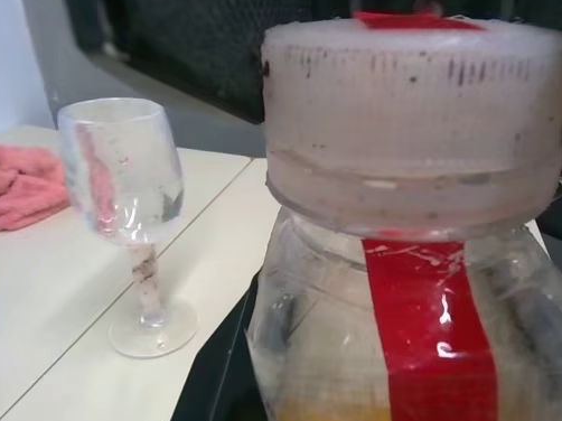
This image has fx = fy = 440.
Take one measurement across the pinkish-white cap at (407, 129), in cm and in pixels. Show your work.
True size ≈ 4.2 cm
Endpoints: (264, 129), (561, 129)
Apparent size = 561 - 264 = 297 px
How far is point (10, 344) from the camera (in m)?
0.318
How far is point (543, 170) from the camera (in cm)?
6.2
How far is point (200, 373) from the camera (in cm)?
6.4
